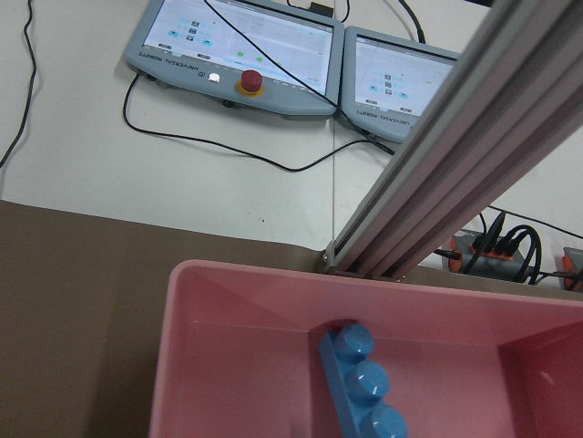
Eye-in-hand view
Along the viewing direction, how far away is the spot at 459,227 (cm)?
28.8 centimeters
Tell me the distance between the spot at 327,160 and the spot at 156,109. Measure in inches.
9.6 inches
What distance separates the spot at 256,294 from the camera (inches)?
11.5 inches
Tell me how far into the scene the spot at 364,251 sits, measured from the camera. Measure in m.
0.331 meters
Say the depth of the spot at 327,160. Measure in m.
0.594 meters
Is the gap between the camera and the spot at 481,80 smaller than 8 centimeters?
no
